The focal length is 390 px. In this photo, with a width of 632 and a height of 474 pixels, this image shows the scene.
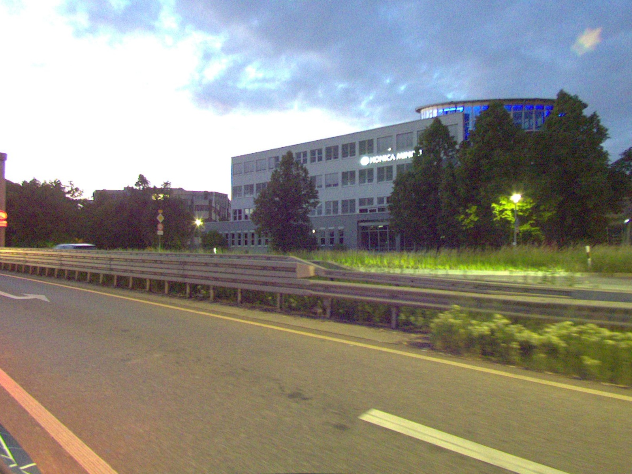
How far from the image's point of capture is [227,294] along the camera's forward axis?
32.5 feet

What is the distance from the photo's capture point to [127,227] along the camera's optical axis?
6068 cm

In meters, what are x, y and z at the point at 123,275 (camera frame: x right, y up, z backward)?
(-5.83, -1.14, -11.80)

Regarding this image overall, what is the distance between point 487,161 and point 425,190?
6702 millimetres

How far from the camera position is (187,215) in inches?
2055

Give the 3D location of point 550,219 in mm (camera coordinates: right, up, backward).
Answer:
(15666, 1168, -26679)

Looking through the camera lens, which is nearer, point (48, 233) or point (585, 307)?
point (585, 307)

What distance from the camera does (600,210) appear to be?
2614 centimetres

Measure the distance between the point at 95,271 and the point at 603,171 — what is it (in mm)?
29217

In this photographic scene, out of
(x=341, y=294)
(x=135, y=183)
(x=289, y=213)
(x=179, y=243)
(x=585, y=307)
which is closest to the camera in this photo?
(x=585, y=307)

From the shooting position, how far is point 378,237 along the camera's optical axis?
4964cm

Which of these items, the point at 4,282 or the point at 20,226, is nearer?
the point at 4,282

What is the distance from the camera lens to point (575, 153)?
28.7 m

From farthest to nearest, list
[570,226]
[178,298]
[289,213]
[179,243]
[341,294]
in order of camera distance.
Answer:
[179,243]
[289,213]
[570,226]
[178,298]
[341,294]

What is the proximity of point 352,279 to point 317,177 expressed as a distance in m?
48.5

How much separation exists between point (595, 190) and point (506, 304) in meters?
25.6

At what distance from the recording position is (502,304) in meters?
5.46

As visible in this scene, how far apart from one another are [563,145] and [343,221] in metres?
23.8

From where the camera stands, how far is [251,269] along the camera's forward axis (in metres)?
8.50

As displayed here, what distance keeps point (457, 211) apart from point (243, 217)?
39928 millimetres

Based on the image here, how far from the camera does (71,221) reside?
52.5 meters

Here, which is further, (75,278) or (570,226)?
(570,226)

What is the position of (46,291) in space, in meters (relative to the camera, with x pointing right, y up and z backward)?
(-8.21, -1.61, -11.83)
